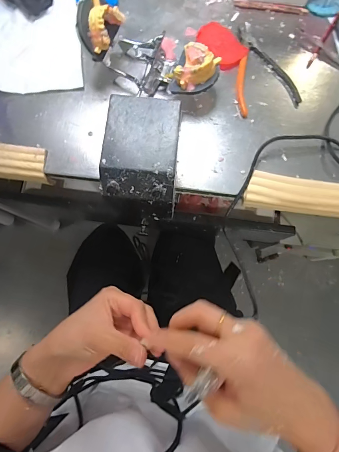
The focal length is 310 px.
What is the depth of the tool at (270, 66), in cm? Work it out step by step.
Opposite edges: (237, 26), (301, 103)
True size across the view ≈ 14.9 cm
Size in the image = √((301 − 237)² + (103 − 26)²) = 100 px
Depth = focal length × true size / size in the image = 310 × 14.9 / 100 = 46.2 cm
